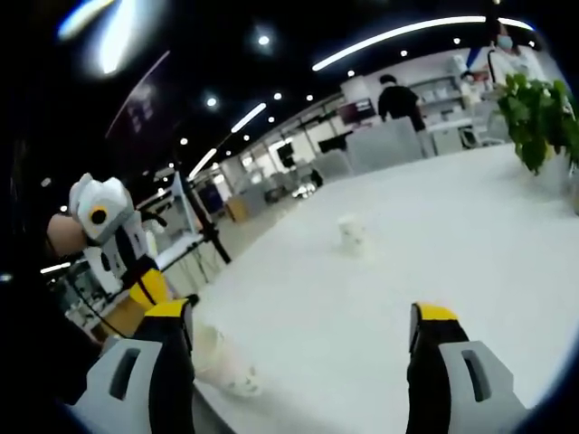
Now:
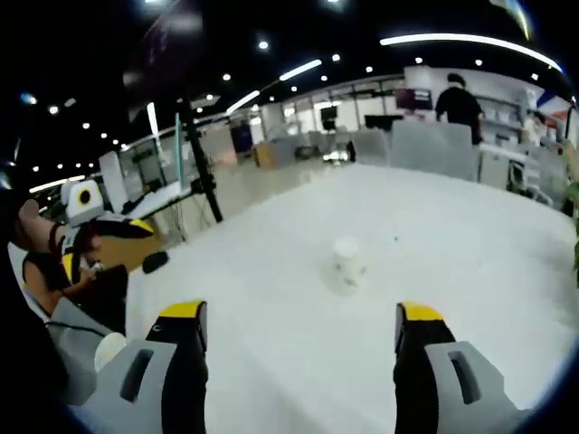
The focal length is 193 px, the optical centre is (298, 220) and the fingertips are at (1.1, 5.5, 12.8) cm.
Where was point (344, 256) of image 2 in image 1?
[347, 222]
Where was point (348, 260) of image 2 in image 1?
[352, 223]
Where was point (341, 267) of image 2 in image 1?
[348, 232]
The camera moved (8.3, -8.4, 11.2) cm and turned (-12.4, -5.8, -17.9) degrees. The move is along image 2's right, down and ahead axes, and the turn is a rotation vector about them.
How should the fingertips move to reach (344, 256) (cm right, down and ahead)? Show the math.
Same point in image 1: (347, 222)
Lens distortion: small
Without the rotation = (347, 222) rotated by (12.4, 5.8, 17.9) degrees = (372, 199)
Parallax in y = 199 − 256 = -57 px
Pixels from centre = 199 − 220 = -21 px
Depth = (focal length × move down − pixels from centre × move ahead) ÷ parallax = (193 × (-8.4) − (-21) × 11.2) ÷ (-57) = (-1621.2 − (-235.2)) ÷ (-57) = -1386 ÷ (-57) = 24.3 cm
Right of the camera ≈ 5.9 cm
Down from the camera ≈ 4.7 cm
Offset = (right, down, depth) − fingertips = (5.9, 4.7, 24.3) − (1.1, 5.5, 12.8) = (4.8, -0.8, 11.5) cm
Would the fingertips close on that exact spot? no
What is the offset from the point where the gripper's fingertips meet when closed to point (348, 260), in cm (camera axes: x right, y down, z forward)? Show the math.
Same point in image 1: (352, 223)
Lens distortion: small
Without the rotation = (352, 223) rotated by (12.4, 5.8, 17.9) degrees = (377, 201)
Parallax in y = 201 − 260 = -59 px
Pixels from centre = 201 − 220 = -19 px
Depth = (focal length × move down − pixels from centre × move ahead) ÷ parallax = (193 × (-8.4) − (-19) × 11.2) ÷ (-59) = (-1621.2 − (-212.8)) ÷ (-59) = -1408.4 ÷ (-59) = 23.9 cm
Right of the camera ≈ 6.5 cm
Down from the camera ≈ 5.1 cm
Offset = (right, down, depth) − fingertips = (6.5, 5.1, 23.9) − (1.1, 5.5, 12.8) = (5.4, -0.4, 11.1) cm
Would the fingertips close on that exact spot? no
